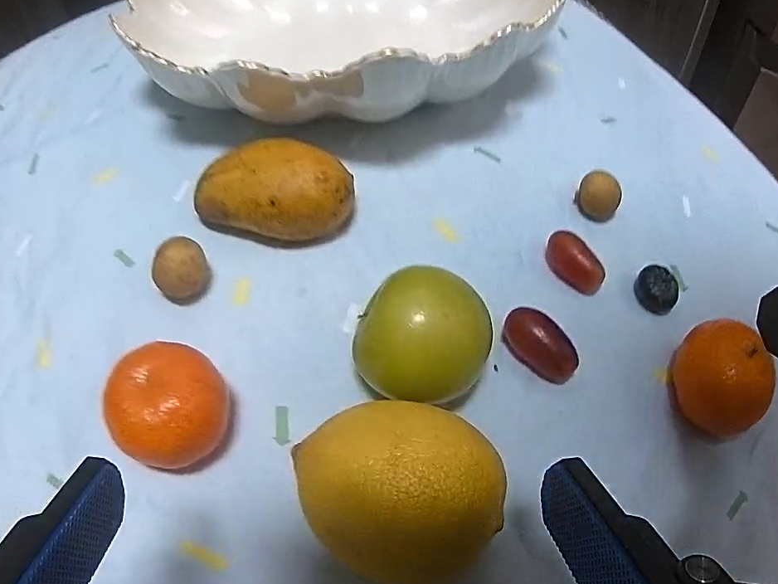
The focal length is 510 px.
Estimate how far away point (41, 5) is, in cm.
57.4
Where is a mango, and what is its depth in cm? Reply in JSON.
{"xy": [274, 191], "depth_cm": 20.9}
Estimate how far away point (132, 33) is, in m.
0.253
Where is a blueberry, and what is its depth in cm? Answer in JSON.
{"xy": [656, 289], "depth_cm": 19.0}
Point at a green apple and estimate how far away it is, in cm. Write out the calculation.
Location: (422, 344)
Opposite edges: (357, 323), (492, 345)
Apparent size = √((492 - 357)² + (345 - 323)²) = 137 px
Real size ≈ 4.5 cm
Distance = focal length · real size / apparent size = 510 · 4.5 / 137 = 16.8 cm
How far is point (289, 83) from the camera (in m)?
0.205
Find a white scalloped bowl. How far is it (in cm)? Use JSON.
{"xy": [339, 2], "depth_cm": 34.4}
